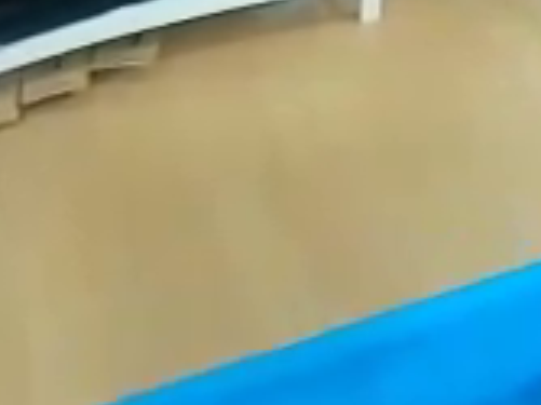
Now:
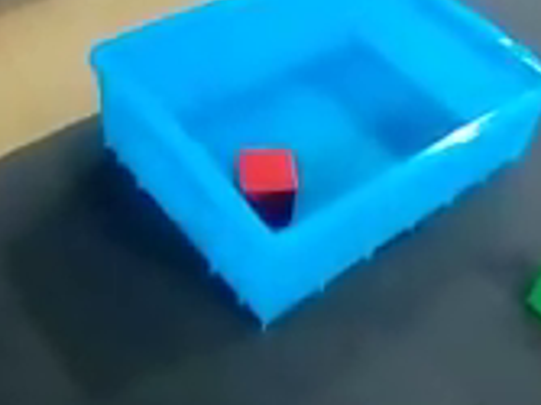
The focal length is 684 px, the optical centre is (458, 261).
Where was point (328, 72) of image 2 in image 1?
out of view
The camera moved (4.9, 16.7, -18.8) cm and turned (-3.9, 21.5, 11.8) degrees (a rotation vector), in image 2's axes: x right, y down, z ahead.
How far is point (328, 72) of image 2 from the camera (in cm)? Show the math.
Match in image 1: out of view, so can't triangulate
Depth ≈ 45.1 cm
